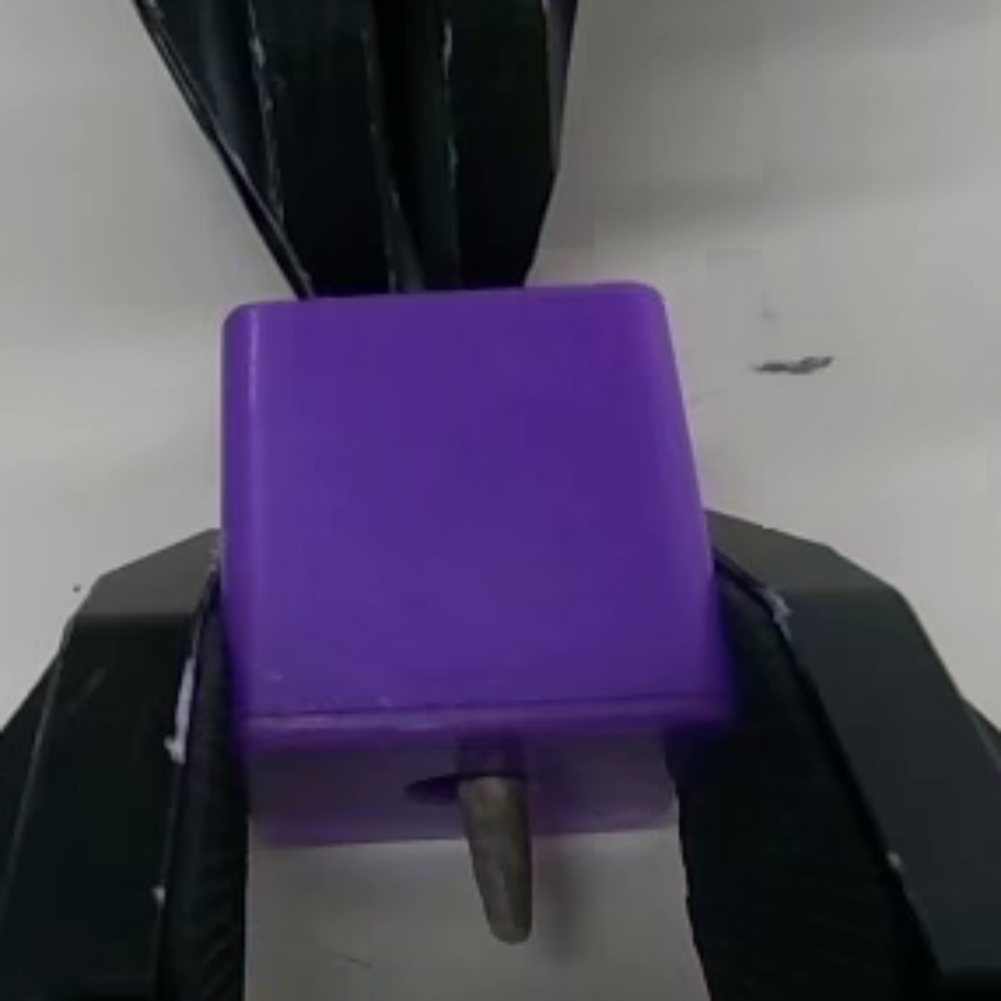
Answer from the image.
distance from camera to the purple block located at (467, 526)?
8.0 centimetres.
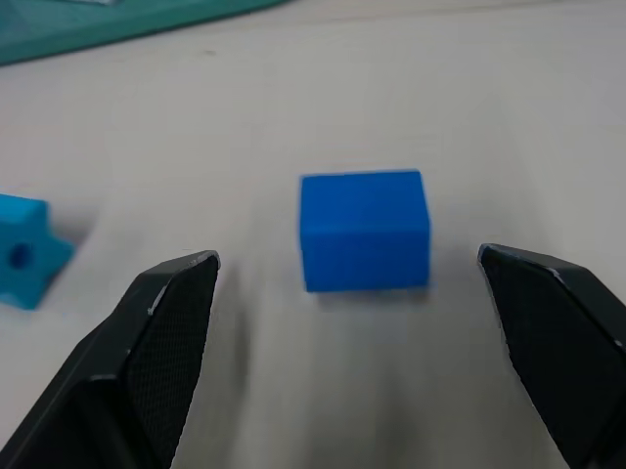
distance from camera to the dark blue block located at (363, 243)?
8.8 centimetres.
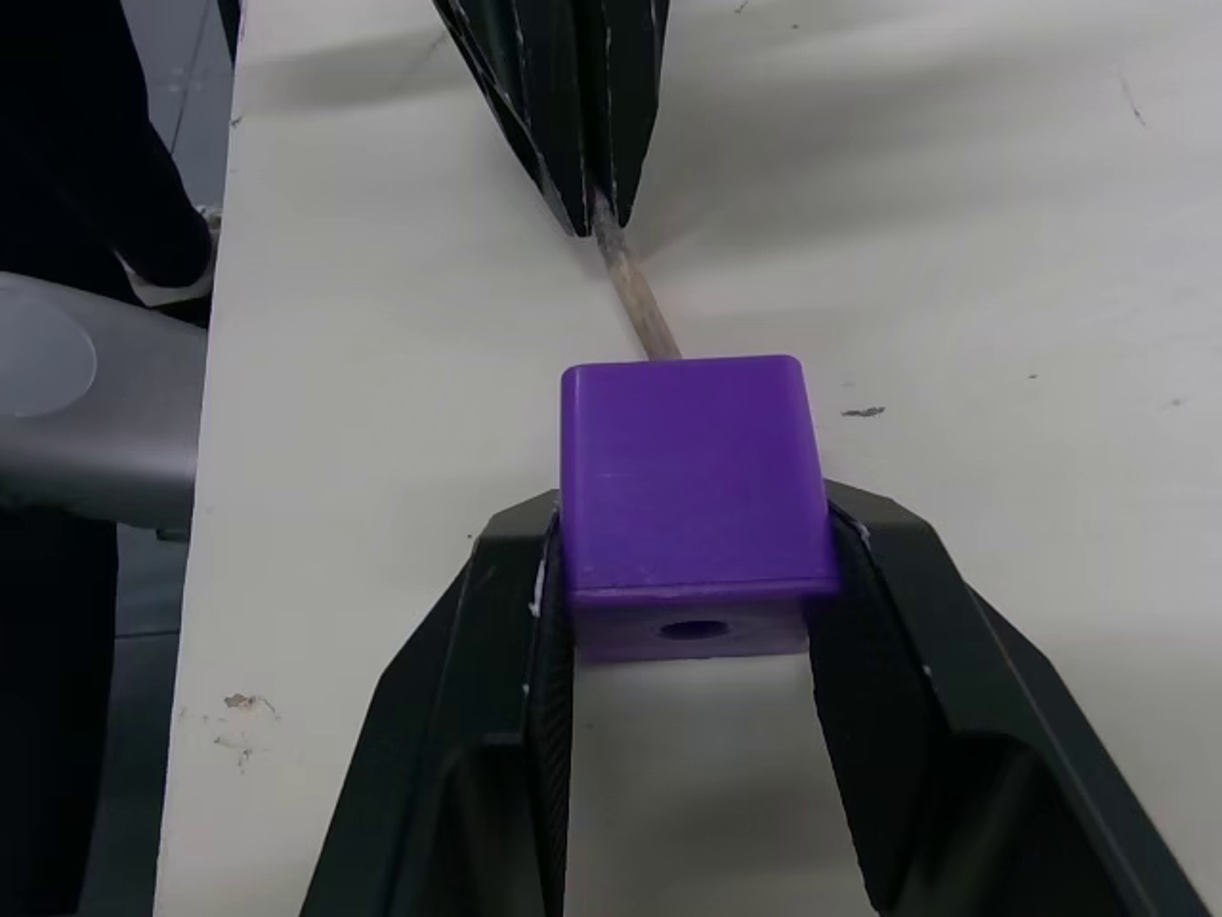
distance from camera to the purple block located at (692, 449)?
8.3 centimetres.
